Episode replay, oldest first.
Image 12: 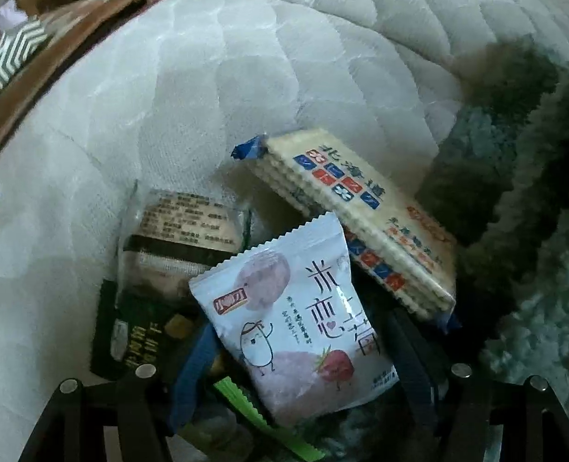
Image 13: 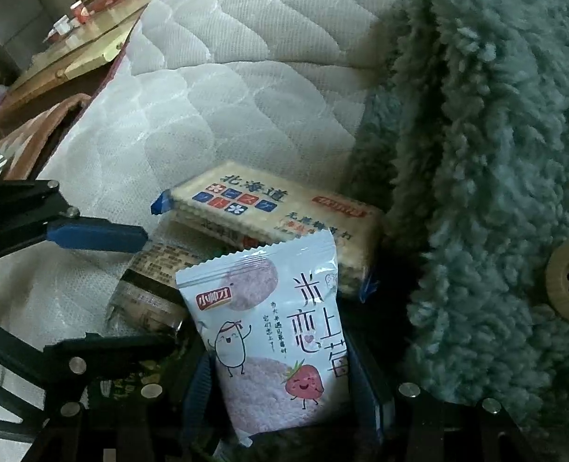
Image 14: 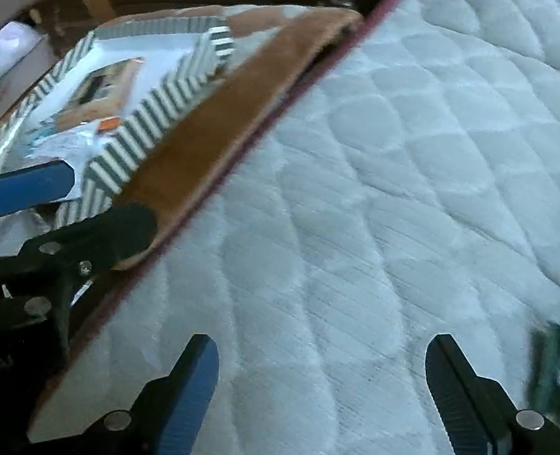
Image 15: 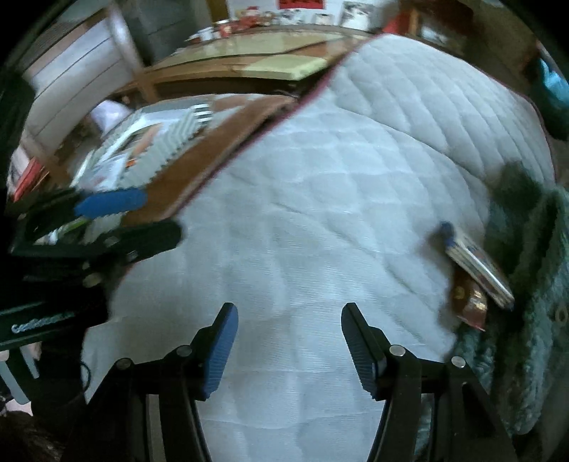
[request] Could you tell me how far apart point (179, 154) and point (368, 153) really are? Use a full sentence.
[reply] The real-world distance between point (179, 154) and point (368, 153) is approximately 26.1 cm.
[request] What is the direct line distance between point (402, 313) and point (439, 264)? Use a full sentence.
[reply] distance from point (402, 313) to point (439, 264) is roughly 7.5 cm
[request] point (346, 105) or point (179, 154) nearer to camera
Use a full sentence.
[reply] The nearer to the camera, of point (346, 105) and point (179, 154), is point (179, 154).
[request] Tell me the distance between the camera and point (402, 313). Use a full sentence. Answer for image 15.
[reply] The z-distance from the camera to point (402, 313) is 18.0 cm.
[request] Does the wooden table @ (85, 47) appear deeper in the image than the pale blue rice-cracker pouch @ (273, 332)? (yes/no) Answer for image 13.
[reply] Yes
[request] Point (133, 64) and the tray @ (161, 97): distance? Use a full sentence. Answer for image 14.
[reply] In the real scene, point (133, 64) and the tray @ (161, 97) are separated by 10.8 cm, point to point.
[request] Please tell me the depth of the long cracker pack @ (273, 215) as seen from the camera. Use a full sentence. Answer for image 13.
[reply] The camera is separated from the long cracker pack @ (273, 215) by 13.6 cm.
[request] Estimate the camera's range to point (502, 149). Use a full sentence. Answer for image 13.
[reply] The picture puts point (502, 149) at a depth of 7.2 cm.
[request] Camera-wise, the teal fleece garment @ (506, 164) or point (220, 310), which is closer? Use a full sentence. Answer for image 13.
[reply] Of the teal fleece garment @ (506, 164) and point (220, 310), the lower depth value goes to the teal fleece garment @ (506, 164).
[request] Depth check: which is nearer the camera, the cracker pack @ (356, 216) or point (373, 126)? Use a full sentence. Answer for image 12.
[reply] Out of the cracker pack @ (356, 216) and point (373, 126), closest to the camera is the cracker pack @ (356, 216).
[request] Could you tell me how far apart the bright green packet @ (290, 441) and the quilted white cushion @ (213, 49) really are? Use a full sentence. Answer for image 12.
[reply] Measured point to point, the bright green packet @ (290, 441) and the quilted white cushion @ (213, 49) are 26.2 cm apart.
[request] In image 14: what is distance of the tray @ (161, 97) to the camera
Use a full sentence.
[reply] Judging by eye, the tray @ (161, 97) is 28.3 cm from the camera.
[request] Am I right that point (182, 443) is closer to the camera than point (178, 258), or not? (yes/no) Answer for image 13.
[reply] Yes
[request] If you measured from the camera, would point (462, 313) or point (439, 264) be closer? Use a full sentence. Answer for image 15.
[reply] Out of point (462, 313) and point (439, 264), closest to the camera is point (462, 313).
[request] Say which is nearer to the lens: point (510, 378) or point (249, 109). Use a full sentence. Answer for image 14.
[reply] Looking at point (510, 378) and point (249, 109), what sits nearer the lens is point (510, 378).
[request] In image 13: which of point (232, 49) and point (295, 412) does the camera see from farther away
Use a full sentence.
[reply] As for point (232, 49) and point (295, 412), the farther away is point (232, 49).
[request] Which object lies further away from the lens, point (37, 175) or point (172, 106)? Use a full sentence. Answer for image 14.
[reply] When point (37, 175) and point (172, 106) are compared by camera distance, the farther is point (172, 106).
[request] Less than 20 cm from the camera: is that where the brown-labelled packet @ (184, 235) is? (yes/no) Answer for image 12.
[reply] Yes
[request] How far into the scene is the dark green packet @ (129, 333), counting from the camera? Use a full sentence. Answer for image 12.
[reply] The dark green packet @ (129, 333) has a depth from the camera of 12.0 cm.
